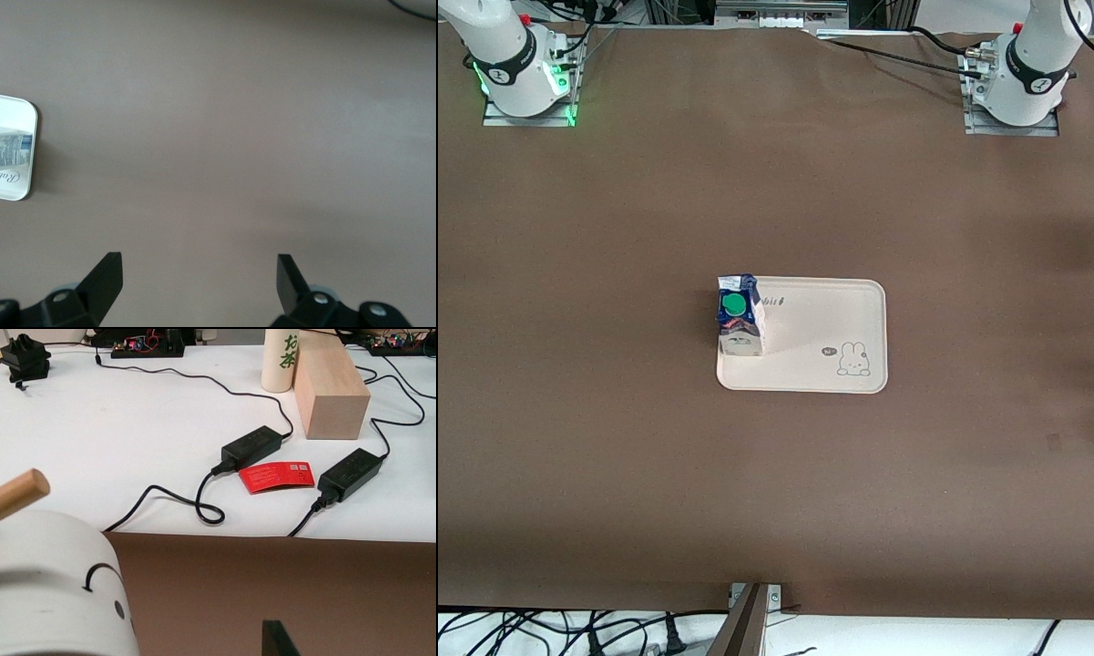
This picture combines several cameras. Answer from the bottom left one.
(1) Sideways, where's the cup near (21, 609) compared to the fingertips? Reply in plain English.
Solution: Lining my fingers up with the cup near (21, 609) takes a sideways move of 4.5 centimetres left.
